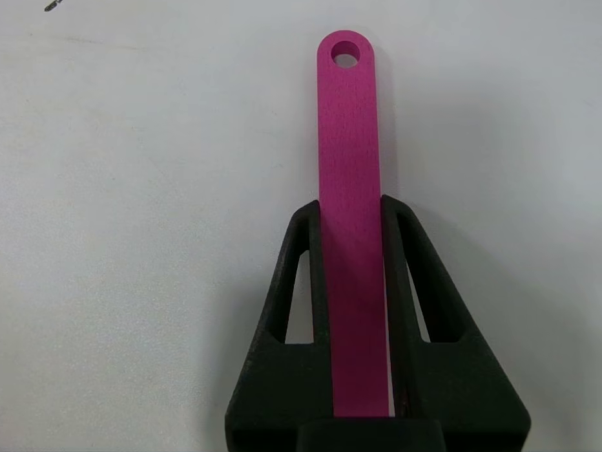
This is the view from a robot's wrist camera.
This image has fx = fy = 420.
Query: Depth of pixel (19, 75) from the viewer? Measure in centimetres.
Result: It's roughly 14.9 cm from the lens.
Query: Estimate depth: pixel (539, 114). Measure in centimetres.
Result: I'd estimate 13.1 cm.
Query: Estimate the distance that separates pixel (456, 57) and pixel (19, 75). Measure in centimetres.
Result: Best guess: 14.9 cm.
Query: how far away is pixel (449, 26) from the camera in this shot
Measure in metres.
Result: Around 0.139 m.
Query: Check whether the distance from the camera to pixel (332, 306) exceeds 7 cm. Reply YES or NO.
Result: YES.
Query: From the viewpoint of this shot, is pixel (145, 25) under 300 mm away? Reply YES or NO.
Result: YES.
